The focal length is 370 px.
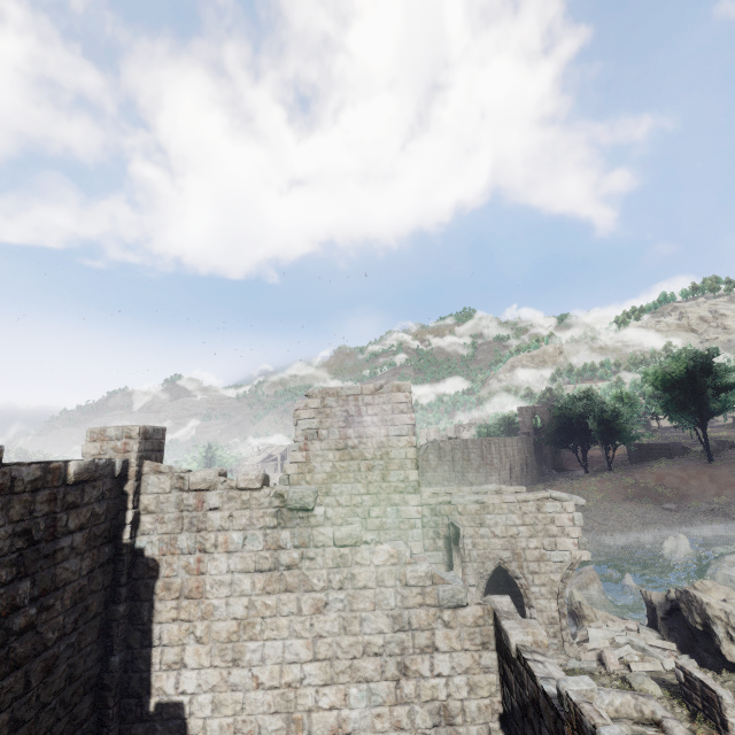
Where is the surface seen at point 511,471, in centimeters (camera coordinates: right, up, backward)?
(1690, -1219, -4309)

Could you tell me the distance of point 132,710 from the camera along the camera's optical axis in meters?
8.06

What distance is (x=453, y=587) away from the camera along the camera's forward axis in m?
8.72

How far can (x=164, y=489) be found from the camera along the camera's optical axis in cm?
914

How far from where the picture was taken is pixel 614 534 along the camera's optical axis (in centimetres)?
3159

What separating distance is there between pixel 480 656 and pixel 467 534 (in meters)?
5.70

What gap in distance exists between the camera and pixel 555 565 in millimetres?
13461

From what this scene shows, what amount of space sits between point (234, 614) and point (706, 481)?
45.9 metres

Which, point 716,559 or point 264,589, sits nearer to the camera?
point 264,589

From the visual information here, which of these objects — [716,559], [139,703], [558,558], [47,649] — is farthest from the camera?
[716,559]

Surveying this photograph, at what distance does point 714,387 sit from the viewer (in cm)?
3928

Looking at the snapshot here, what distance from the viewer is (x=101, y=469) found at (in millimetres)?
8242

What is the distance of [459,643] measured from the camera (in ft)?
28.0

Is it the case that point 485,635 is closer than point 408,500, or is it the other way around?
point 485,635

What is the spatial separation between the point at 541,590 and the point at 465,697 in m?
6.55

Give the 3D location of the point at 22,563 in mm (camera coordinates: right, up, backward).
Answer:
(-5895, -3345, -6277)

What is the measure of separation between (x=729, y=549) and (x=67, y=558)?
129ft

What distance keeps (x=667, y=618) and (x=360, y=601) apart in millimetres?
11864

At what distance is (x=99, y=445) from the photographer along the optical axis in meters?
9.09

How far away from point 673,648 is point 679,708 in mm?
3505

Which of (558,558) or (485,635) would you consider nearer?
(485,635)

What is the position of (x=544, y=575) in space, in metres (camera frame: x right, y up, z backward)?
(6.49, -7.62, -13.44)

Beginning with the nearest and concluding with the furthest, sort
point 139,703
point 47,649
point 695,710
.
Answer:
point 47,649, point 139,703, point 695,710
